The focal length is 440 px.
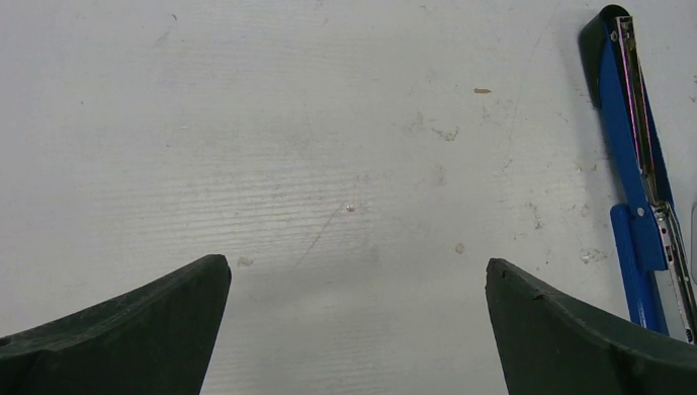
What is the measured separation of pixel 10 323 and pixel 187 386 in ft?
0.62

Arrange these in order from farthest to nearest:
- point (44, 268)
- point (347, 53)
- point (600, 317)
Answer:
point (347, 53), point (44, 268), point (600, 317)

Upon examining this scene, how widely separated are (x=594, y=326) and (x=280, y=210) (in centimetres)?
21.0

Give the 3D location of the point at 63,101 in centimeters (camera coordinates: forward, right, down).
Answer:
(26.0, -16.4, -5.5)

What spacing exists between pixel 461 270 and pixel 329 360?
10.2 centimetres

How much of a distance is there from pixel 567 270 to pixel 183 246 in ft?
0.83

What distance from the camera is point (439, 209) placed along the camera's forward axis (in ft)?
0.94

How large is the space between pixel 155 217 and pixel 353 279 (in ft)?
0.40

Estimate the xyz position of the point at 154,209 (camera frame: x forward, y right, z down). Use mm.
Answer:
(261, -113, 7)

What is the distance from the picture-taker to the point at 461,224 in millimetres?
289

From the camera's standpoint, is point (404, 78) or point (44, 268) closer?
point (44, 268)

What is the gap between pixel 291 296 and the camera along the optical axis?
0.27m

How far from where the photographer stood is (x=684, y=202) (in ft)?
1.04

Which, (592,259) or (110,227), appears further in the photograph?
(592,259)

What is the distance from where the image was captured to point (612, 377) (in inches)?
2.67

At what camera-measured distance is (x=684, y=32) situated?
0.34 meters

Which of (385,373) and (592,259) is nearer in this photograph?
(385,373)

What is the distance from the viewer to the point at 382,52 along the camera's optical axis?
0.29 metres

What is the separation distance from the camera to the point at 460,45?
30.4cm

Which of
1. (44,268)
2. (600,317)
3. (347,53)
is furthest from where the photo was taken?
(347,53)

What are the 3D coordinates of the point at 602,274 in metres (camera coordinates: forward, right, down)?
(0.300, 0.182, 0.055)

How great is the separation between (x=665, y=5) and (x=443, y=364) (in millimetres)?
327

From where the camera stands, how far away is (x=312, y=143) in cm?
28.0
